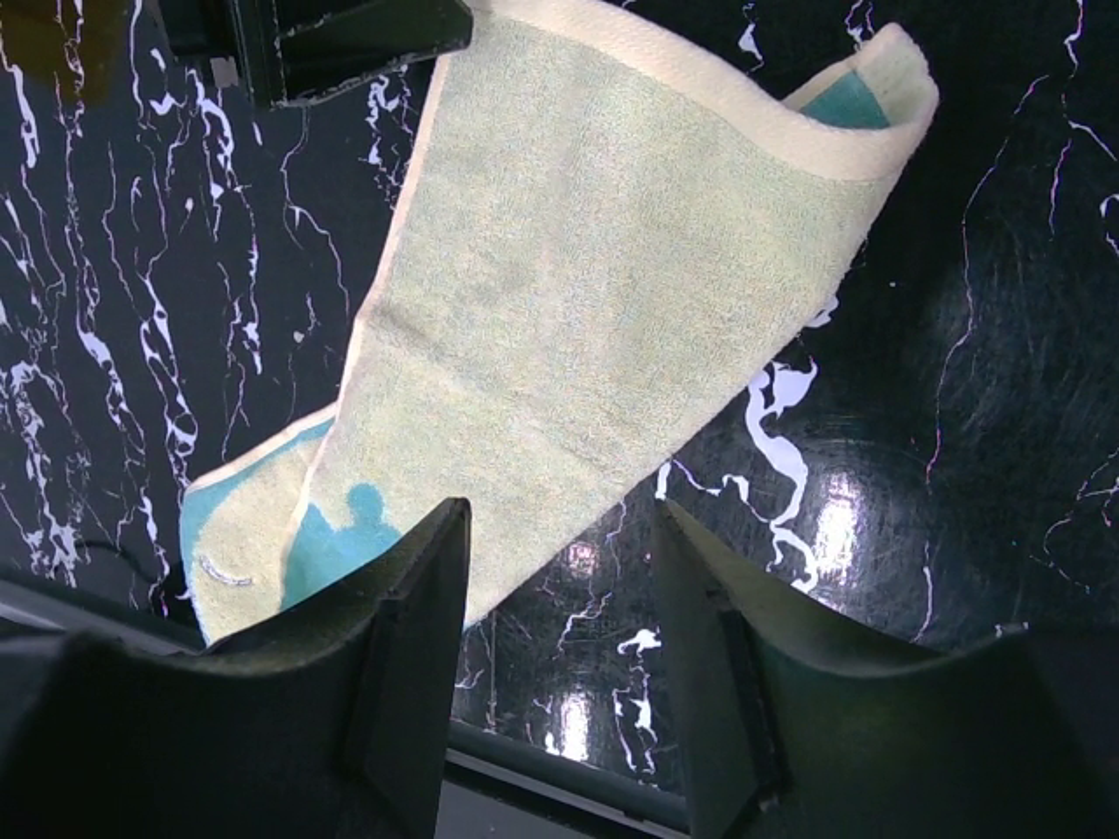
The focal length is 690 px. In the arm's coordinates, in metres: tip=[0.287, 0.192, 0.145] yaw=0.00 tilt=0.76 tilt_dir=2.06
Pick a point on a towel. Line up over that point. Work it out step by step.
Towel: at (623, 226)
Where the gripper would land: (695, 412)
Offset right in the image ≈ -0.031 m
Offset up in the image ≈ 0.069 m
Image right, in the arm's axes = (cos(yaw), sin(yaw)) = (cos(0.00), sin(0.00)) = (1.000, 0.000)
Image up, in the arm's axes = (-sin(yaw), cos(yaw)) = (0.000, 1.000)
Move = offset right × image right + offset up × image up = -0.031 × (1.000, 0.000) + 0.069 × (0.000, 1.000) = (-0.031, 0.069) m
Goal = tip + move = (0.287, 0.192) + (-0.031, 0.069) = (0.256, 0.261) m
Length of the move = √((-0.031)² + 0.069²) = 0.076 m
Lined up before moving (within 0.02 m)? 0.076 ≥ 0.02, so no
